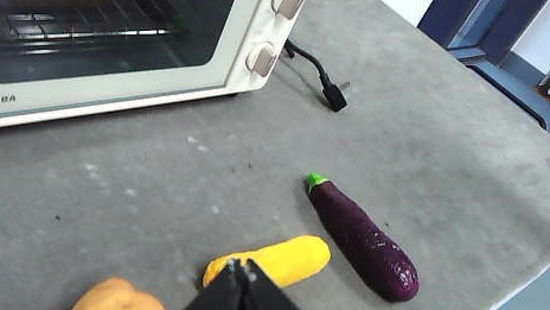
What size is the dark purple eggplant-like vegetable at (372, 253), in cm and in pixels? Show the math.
Real span ~ 16.2 cm
Edge pixels: (307, 178), (411, 297)
Apparent span = sqrt((411 - 307)**2 + (297 - 178)**2) = 158 px
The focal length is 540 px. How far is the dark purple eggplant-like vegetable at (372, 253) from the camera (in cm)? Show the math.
Distance from the camera = focal length * real span / apparent span = 540 * 16.2 / 158 = 55.4 cm
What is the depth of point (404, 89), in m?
0.86
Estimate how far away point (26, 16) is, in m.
0.41
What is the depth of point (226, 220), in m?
0.52
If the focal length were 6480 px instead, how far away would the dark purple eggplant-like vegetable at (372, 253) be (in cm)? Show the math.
Distance from the camera = focal length * real span / apparent span = 6480 * 16.2 / 158 = 664.4 cm
